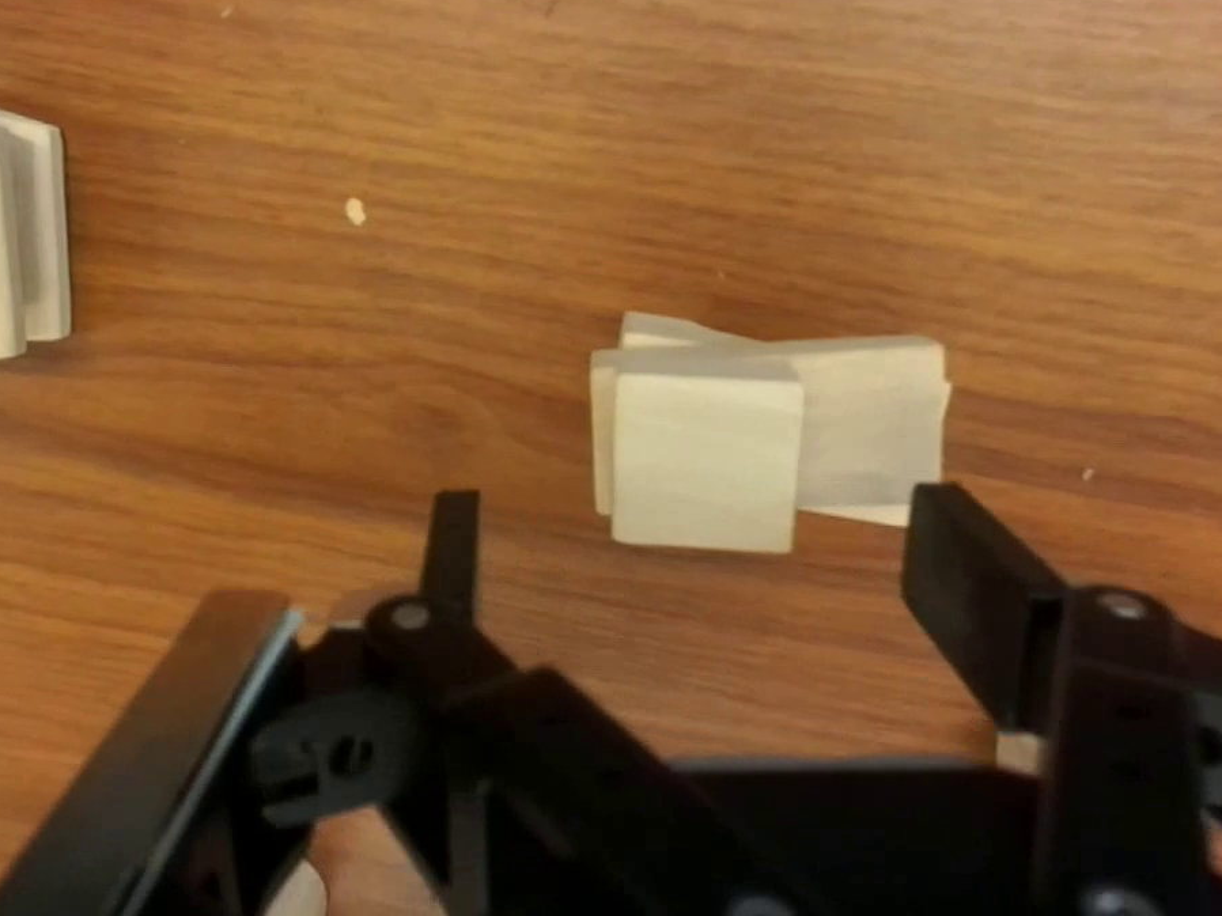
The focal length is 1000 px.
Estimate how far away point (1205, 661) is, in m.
0.117
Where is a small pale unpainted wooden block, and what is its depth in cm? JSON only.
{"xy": [708, 408], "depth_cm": 18.1}
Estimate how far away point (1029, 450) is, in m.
0.218
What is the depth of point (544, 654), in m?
0.241
